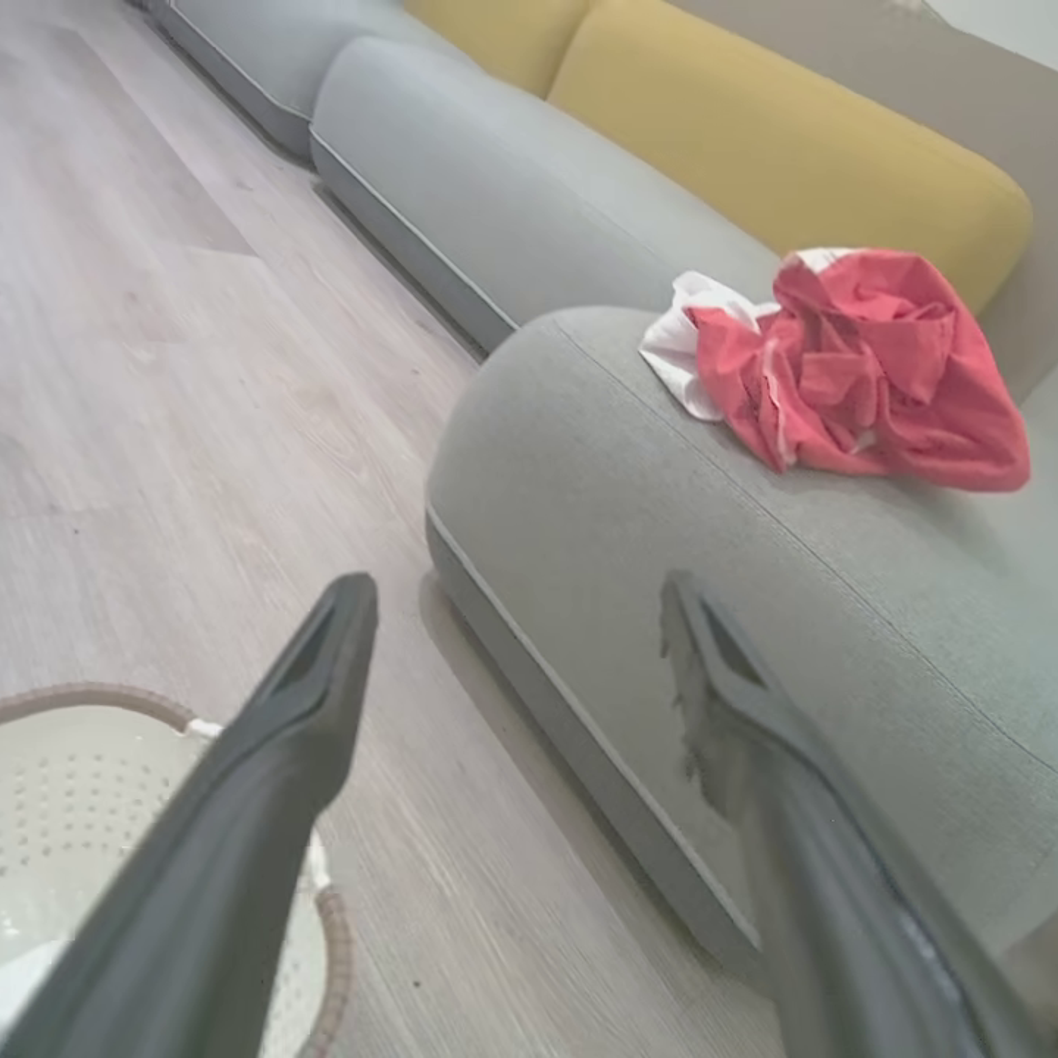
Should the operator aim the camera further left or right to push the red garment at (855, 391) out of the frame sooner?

left

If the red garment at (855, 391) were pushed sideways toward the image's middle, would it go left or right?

left

